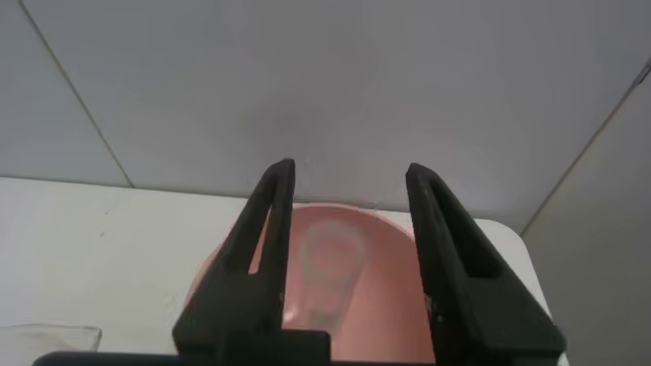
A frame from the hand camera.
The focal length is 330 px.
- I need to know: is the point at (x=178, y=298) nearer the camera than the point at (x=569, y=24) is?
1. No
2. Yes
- 1.
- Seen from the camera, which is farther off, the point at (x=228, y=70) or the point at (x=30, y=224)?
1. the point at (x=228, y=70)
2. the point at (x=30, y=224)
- 2.
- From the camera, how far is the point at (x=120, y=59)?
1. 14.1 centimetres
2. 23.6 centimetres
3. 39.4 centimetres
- 2.
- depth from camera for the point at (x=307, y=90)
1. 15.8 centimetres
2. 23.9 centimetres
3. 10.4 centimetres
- 2.
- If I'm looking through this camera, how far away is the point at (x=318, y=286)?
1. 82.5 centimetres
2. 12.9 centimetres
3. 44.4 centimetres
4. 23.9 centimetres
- 4.
